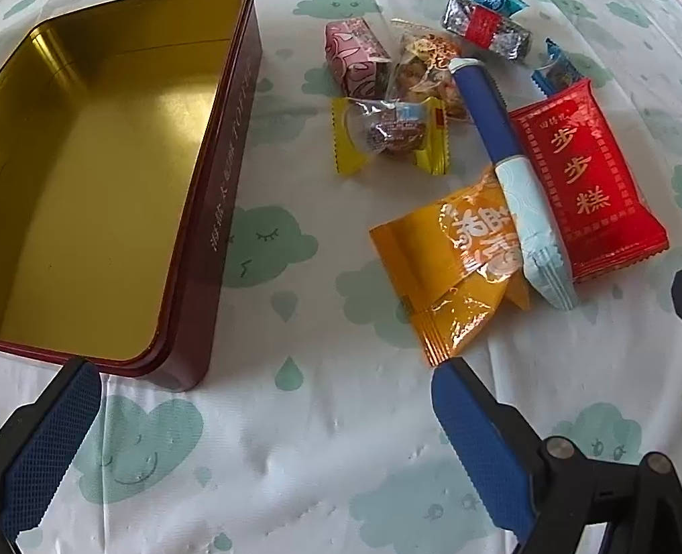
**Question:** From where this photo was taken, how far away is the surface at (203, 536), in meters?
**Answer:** Around 0.138 meters.

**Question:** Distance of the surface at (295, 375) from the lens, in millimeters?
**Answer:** 167 millimeters or so.

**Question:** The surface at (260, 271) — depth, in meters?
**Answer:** 0.185 meters.

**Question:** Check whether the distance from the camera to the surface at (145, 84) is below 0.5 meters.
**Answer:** yes

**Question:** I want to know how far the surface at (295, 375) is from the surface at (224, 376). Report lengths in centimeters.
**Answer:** About 3.0 centimeters, straight-line.

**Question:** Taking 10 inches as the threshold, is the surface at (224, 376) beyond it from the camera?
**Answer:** no

